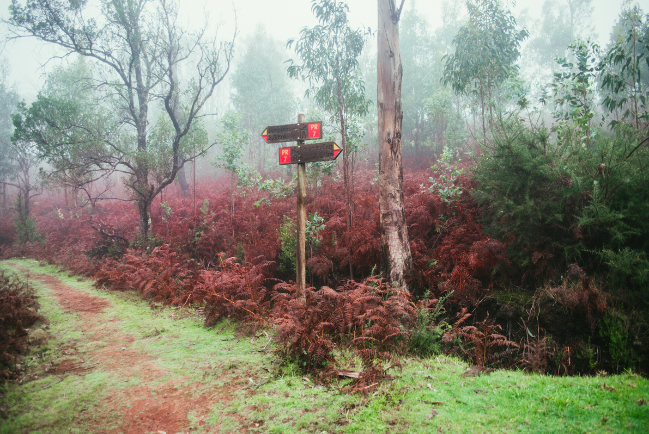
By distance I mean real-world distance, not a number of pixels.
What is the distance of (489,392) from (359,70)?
31.7 feet

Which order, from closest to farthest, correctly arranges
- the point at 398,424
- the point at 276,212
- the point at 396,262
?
the point at 398,424
the point at 396,262
the point at 276,212

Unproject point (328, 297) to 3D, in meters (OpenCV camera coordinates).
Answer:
(0.06, 1.37, 5.50)

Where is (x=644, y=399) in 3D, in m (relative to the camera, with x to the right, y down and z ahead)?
(2.76, 1.57, 2.84)

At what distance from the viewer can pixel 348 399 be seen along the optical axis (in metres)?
3.27

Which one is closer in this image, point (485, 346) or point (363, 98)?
point (485, 346)

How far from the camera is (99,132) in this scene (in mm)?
10849

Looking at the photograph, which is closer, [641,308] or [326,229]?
[641,308]

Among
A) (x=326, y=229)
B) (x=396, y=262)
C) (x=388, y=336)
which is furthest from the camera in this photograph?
(x=326, y=229)

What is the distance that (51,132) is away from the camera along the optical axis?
1055cm

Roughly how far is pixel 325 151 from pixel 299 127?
65cm

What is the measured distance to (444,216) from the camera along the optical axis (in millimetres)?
7949

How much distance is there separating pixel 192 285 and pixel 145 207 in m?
4.94

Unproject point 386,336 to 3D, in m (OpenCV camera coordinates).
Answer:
(0.81, 1.55, 4.22)

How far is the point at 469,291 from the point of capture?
5608mm

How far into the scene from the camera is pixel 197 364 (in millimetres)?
4349

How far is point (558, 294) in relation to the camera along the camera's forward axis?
4.83m

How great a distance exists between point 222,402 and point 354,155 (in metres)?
6.93

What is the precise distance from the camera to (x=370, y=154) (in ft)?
80.6

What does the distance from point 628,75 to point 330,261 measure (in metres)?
8.07

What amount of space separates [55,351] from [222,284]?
264 cm

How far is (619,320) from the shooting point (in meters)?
4.21
